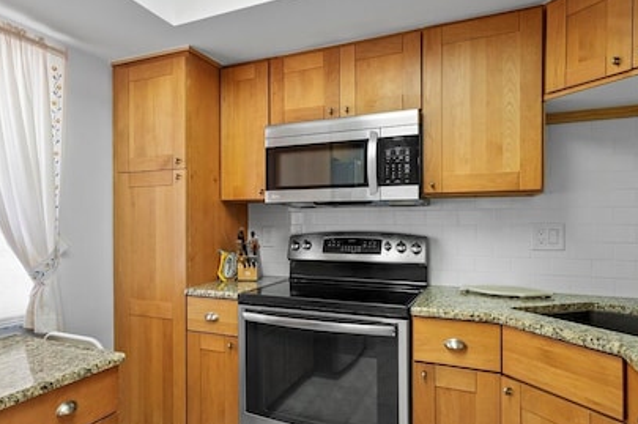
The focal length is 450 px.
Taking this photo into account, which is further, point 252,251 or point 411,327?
point 252,251

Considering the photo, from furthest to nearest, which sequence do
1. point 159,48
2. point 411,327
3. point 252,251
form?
point 252,251 > point 159,48 > point 411,327

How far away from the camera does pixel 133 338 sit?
92.3 inches

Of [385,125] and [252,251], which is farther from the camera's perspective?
[252,251]

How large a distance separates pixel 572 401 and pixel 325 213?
1.47 meters

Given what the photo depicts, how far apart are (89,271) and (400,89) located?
1.87 m

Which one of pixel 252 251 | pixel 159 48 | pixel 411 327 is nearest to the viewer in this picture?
pixel 411 327

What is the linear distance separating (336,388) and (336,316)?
325mm

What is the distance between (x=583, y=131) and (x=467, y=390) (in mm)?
1297

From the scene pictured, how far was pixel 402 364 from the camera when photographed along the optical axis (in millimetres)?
1848

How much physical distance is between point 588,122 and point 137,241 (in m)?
2.28

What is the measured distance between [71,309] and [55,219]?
1.63ft

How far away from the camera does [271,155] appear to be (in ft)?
7.80

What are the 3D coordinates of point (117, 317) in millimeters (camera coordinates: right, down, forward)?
(-1147, 599, 2394)

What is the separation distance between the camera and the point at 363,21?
2.09m

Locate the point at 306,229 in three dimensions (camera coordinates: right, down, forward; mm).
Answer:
(-88, 106, 2653)

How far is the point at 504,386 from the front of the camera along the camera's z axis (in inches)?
68.8

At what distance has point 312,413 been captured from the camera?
199 centimetres

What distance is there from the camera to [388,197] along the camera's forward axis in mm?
2148

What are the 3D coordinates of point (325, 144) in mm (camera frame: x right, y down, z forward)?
(18, -336, 2282)

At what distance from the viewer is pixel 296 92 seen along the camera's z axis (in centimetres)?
242

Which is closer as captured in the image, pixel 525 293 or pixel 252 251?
pixel 525 293

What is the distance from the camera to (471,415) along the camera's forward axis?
5.90 feet
